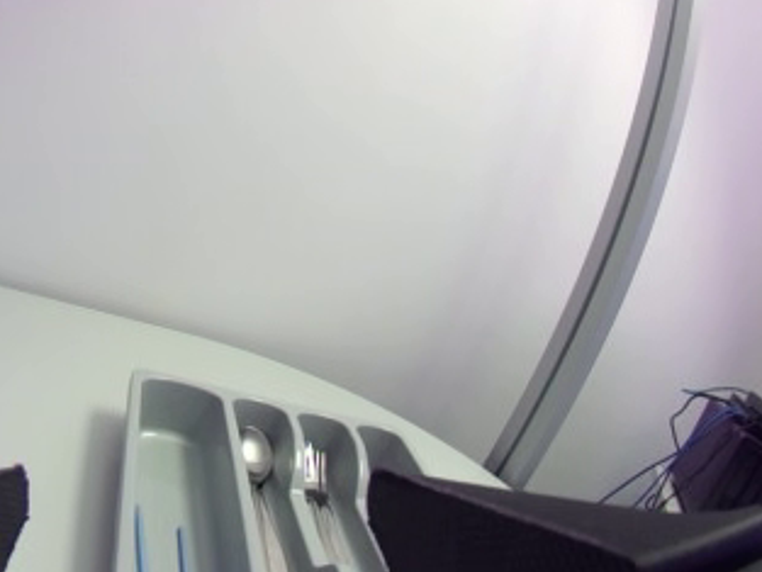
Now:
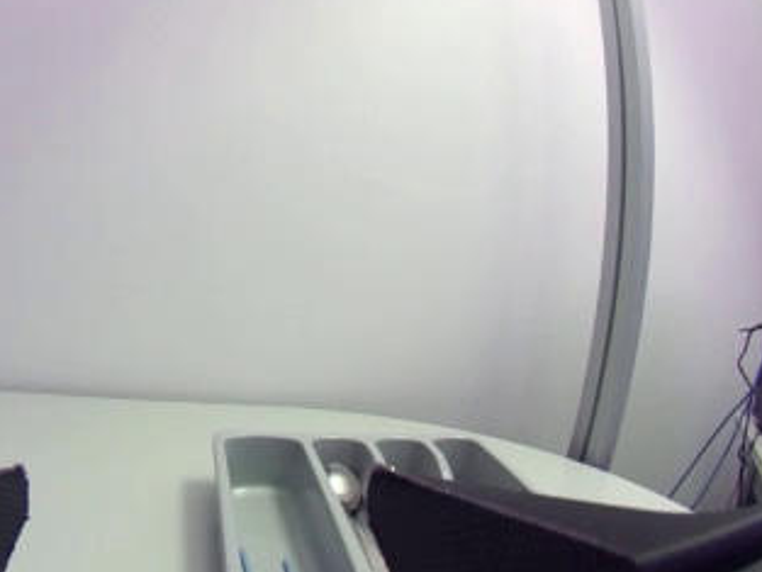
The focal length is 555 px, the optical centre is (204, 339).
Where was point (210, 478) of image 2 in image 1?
[120, 414]
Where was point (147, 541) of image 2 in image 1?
[42, 477]
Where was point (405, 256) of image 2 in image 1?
[373, 218]
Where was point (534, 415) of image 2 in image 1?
[461, 407]
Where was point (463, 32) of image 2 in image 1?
[498, 12]
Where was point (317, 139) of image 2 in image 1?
[315, 76]
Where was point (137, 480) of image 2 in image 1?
[44, 400]
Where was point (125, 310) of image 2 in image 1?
[69, 207]
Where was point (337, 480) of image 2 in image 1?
[250, 446]
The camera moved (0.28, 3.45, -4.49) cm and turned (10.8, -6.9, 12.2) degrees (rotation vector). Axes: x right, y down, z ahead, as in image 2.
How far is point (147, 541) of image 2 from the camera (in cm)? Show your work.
In image 1: (42, 477)
Lens distortion: too large to triangulate
Depth ≈ 43.3 cm
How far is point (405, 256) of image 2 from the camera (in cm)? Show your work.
In image 1: (373, 218)
Lens distortion: too large to triangulate
Depth ≈ 78.9 cm
